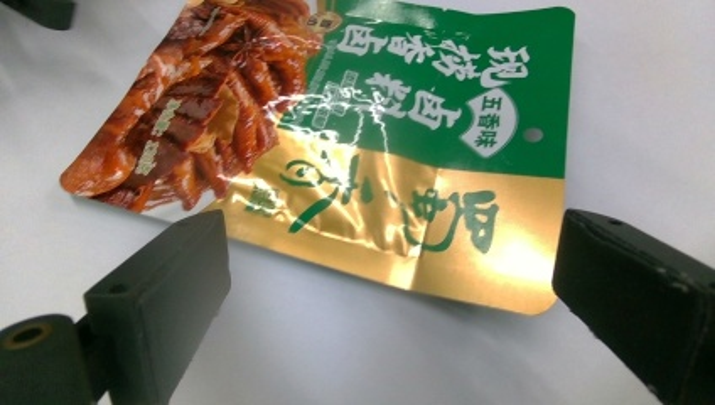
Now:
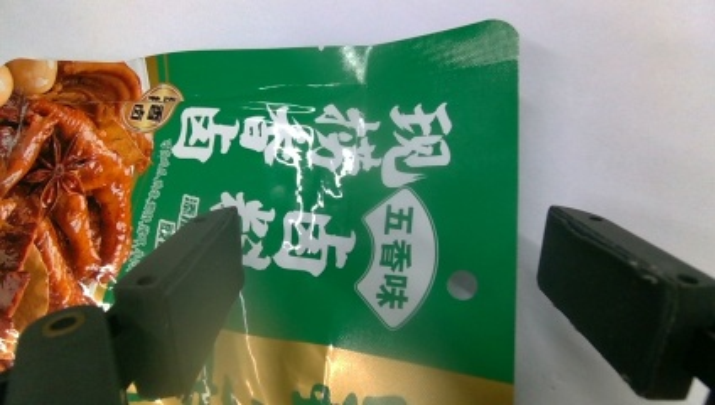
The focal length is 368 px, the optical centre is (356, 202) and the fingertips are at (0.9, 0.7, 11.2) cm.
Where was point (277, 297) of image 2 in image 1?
[408, 135]
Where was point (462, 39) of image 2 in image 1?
[539, 15]
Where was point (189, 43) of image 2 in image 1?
out of view
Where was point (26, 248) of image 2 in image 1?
[219, 86]
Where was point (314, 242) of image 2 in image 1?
[433, 111]
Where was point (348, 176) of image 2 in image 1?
[457, 80]
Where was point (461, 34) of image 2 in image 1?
[538, 13]
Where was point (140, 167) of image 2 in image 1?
[311, 52]
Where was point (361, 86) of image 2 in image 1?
[469, 34]
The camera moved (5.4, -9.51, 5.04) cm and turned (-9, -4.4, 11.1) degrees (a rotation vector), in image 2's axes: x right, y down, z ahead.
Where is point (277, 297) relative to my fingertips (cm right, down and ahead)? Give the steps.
Same point in image 1: (408, 135)
Lens distortion: small
With the camera's turn undone = (408, 135) rotated by (9, 4.4, -11.1) degrees = (420, 60)
Shift in y = 60 − 297 = -237 px
Pixels from centre = 60 − 202 = -142 px
Depth = (focal length × move down − pixels from centre × move ahead) / shift = (368 × (-9.51) − (-142) × 5.04) / (-237) = (-3499.68 − (-715.68)) / (-237) = -2784 / (-237) = 11.7 cm
Right of the camera = (x − centre x) × depth / focal length = (277 − 356) × 11.7 / 368 = -2.5 cm
Down from the camera = (y − centre y) × depth / focal length = (297 − 202) × 11.7 / 368 = 3.0 cm
From the fingertips = (right, down, depth) − fingertips = (-2.5, 3.0, 11.7) − (0.9, 0.7, 11.2) = (-3.4, 2.3, 0.5) cm
Would the fingertips close on that exact spot? no
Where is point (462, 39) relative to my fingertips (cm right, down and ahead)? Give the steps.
Same point in image 1: (539, 15)
Lens distortion: small
With the camera's turn undone = (539, 15) rotated by (9, 4.4, -11.1) degrees = (546, -116)
Shift in y = -116 − 39 = -155 px
Pixels from centre = -116 − 202 = -318 px
Depth = (focal length × move down − pixels from centre × move ahead) / shift = (368 × (-9.51) − (-318) × 5.04) / (-155) = (-3499.68 − (-1602.72)) / (-155) = -1896.96 / (-155) = 12.2 cm
Right of the camera = (x − centre x) × depth / focal length = (462 − 356) × 12.2 / 368 = 3.5 cm
Down from the camera = (y − centre y) × depth / focal length = (39 − 202) × 12.2 / 368 = -5.4 cm
From the fingertips = (right, down, depth) − fingertips = (3.5, -5.4, 12.2) − (0.9, 0.7, 11.2) = (2.6, -6.1, 1.0) cm
Would the fingertips close on that exact spot? no
